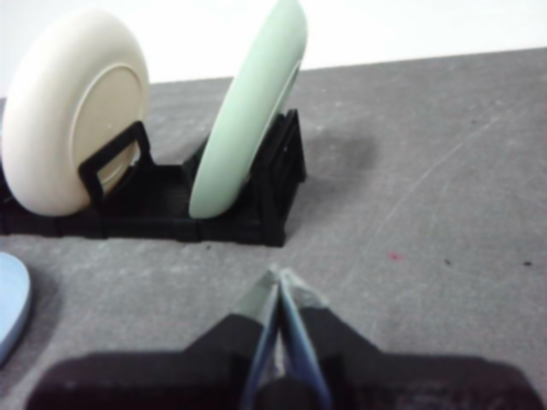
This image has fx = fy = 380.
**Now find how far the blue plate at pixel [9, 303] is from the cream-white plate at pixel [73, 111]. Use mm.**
161

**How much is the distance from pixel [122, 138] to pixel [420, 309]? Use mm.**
323

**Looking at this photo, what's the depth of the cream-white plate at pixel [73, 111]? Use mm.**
309

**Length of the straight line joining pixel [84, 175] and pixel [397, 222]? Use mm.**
280

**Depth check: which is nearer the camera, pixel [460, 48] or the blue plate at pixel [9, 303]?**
blue plate at pixel [9, 303]

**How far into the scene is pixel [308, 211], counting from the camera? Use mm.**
368

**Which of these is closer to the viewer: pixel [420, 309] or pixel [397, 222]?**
pixel [420, 309]

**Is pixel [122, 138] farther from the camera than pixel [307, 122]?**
Nope.

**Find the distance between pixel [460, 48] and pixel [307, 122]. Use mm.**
354

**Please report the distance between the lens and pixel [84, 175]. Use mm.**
347

